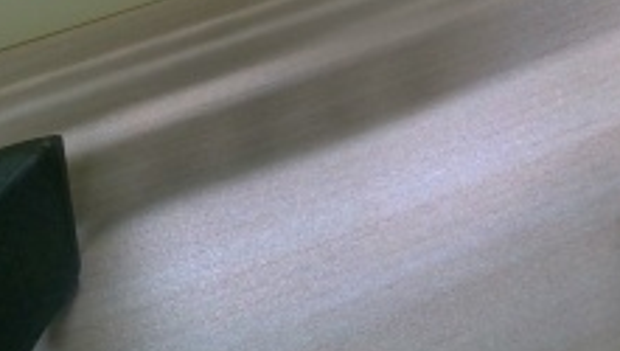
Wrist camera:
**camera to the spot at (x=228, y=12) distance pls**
around 11.4 centimeters

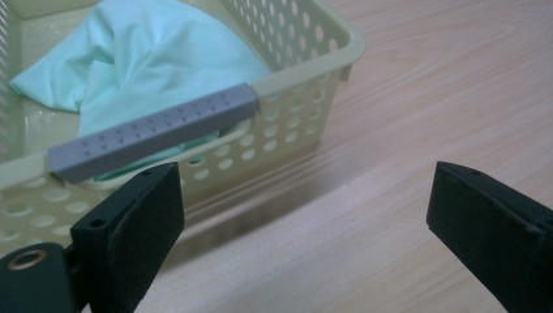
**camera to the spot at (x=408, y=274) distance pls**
around 15.9 centimeters

